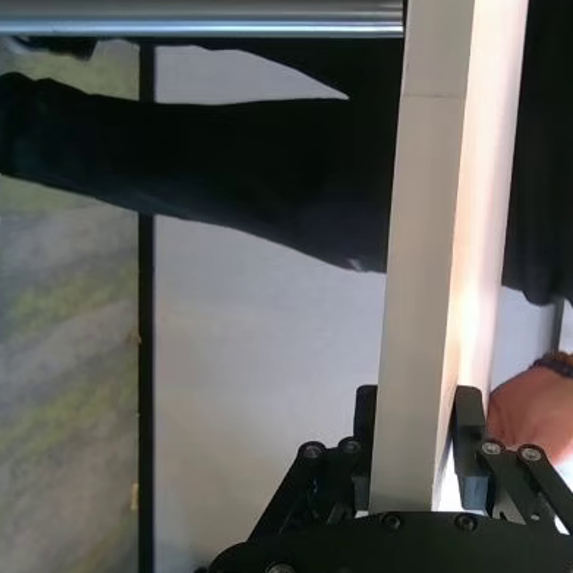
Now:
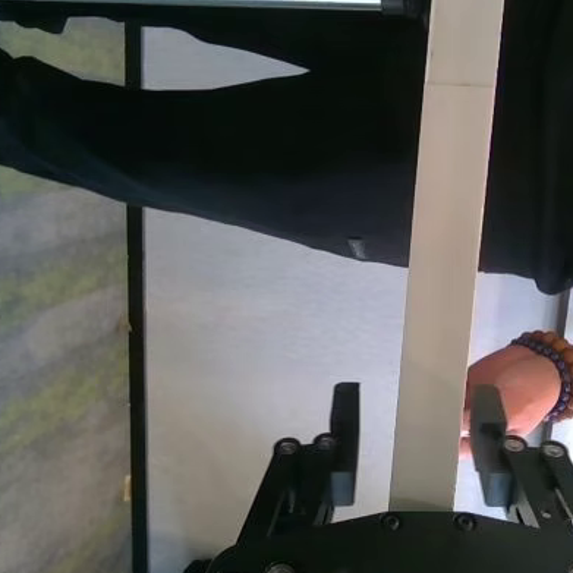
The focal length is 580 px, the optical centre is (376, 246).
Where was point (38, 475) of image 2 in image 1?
[51, 482]
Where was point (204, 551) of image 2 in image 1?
[207, 559]
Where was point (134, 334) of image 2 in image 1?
[143, 346]
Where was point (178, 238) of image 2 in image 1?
[186, 256]
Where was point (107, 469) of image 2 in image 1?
[116, 477]
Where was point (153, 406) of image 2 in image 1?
[160, 416]
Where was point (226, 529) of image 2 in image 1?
[229, 536]
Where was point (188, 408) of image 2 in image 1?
[194, 418]
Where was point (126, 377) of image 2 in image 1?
[135, 388]
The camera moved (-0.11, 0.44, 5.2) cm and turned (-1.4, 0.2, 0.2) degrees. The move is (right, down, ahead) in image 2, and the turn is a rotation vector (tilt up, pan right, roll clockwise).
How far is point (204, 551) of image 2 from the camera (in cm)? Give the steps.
Same point in image 1: (207, 559)
Lens distortion: small
With the camera's turn undone = (207, 559) rotated by (1.4, -0.2, -0.2) degrees = (208, 542)
Parallax in y = 542 - 551 = -9 px, too small to triangulate
Depth by eye: about 146.4 cm
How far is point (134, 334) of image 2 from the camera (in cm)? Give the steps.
Same point in image 1: (143, 346)
Lens distortion: small
With the camera's turn undone = (143, 346) rotated by (1.4, -0.2, -0.2) degrees = (142, 332)
Parallax in x = 142 - 134 = 8 px, too small to triangulate
Depth by eye: about 138.6 cm
